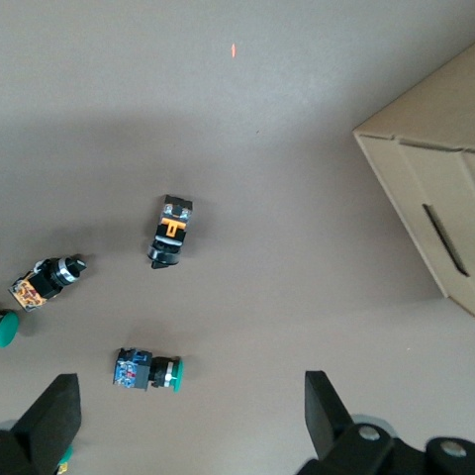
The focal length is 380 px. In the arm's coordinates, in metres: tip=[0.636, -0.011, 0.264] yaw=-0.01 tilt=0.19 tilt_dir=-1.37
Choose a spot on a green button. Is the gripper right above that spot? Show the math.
Green button: pixel (145, 370)
Going straight down, the gripper lands at: (195, 220)
Gap right in the picture ≈ -0.061 m
Gap up in the picture ≈ -0.171 m
Picture right, in the arm's axes = (cos(yaw), sin(yaw)) = (cos(-0.01), sin(-0.01)) = (1.000, -0.010)
Picture up, in the arm's axes = (-sin(yaw), cos(yaw)) = (0.010, 1.000)
Move = gap right * picture right + gap up * picture up = -0.061 * (1.000, -0.010) + (-0.171) * (0.010, 1.000) = (-0.063, -0.170) m
Goal = tip + move = (0.636, -0.011) + (-0.063, -0.170) = (0.573, -0.181) m
Distance to move = sqrt((-0.063)^2 + (-0.170)^2) = 0.181 m
Lined up (within 0.02 m)? 0.181 >= 0.02, so no
